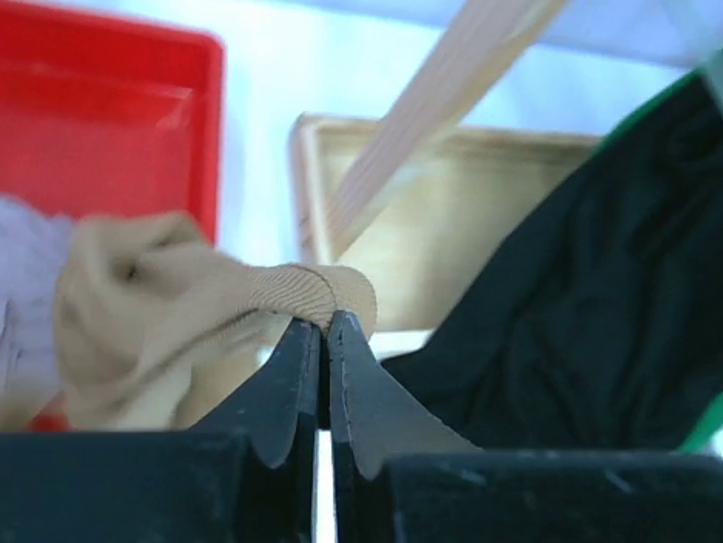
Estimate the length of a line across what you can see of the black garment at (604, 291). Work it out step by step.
Physical size ≈ 24.6 cm
Edges: (533, 213), (707, 403)
Apparent size = √((707 − 533)² + (403 − 213)²) = 258 px
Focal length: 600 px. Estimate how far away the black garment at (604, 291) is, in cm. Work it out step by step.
Depth = focal length × physical size ÷ apparent size = 600 × 24.6 ÷ 258 = 57.2 cm
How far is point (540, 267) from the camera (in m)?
0.554
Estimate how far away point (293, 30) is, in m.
0.692
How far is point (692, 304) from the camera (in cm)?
55.9
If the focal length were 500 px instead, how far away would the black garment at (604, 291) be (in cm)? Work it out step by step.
Depth = focal length × physical size ÷ apparent size = 500 × 24.6 ÷ 258 = 47.7 cm
